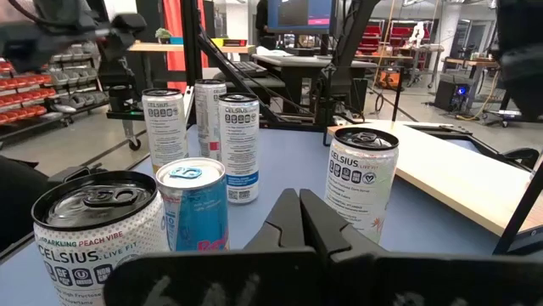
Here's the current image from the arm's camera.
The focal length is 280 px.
From where this photo was taken, how far away is the spot at pixel (310, 169)? Reply in plain English.
57.8 cm or so.
what is distance of the spot at pixel (188, 178) to the camera
Reply in plain English.
Looks like 20.3 cm.
The spot at pixel (445, 45) or the spot at pixel (466, 249), which one's closer? Reply in plain English.
Going with the spot at pixel (466, 249).
Estimate depth: the spot at pixel (51, 226). Reply in plain English.
Approximately 12.3 cm.
